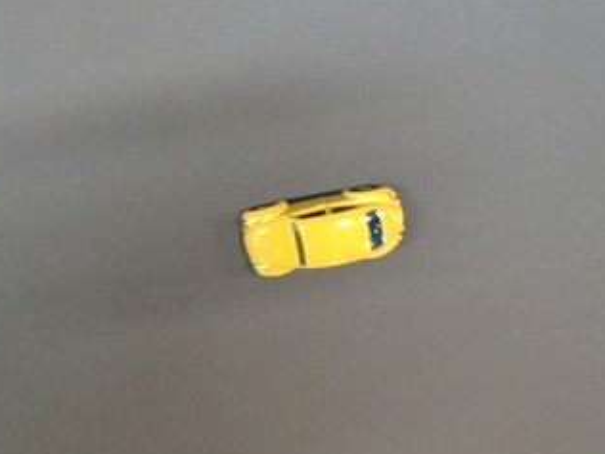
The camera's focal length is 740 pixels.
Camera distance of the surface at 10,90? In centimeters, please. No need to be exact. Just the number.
49

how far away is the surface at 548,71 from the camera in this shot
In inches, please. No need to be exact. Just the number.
19

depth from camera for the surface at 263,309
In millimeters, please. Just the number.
529

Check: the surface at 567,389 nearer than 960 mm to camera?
Yep

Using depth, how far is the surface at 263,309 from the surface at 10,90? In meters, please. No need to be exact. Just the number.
0.22

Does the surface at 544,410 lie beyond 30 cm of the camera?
Yep

